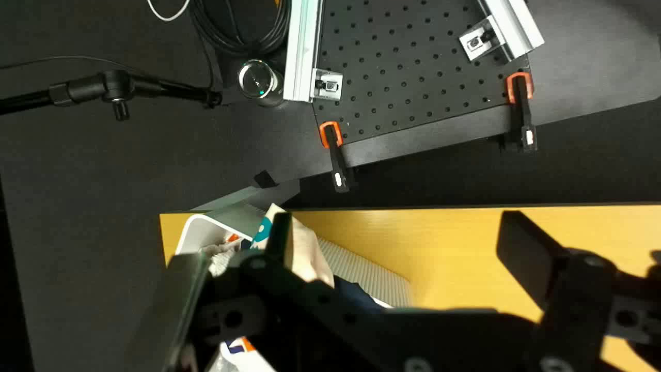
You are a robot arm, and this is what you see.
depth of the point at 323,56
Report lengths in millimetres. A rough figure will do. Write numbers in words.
five hundred ninety millimetres
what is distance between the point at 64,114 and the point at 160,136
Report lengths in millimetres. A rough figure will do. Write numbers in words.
five hundred nine millimetres
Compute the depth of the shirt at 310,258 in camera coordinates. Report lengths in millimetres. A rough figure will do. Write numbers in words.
four hundred seventy-two millimetres
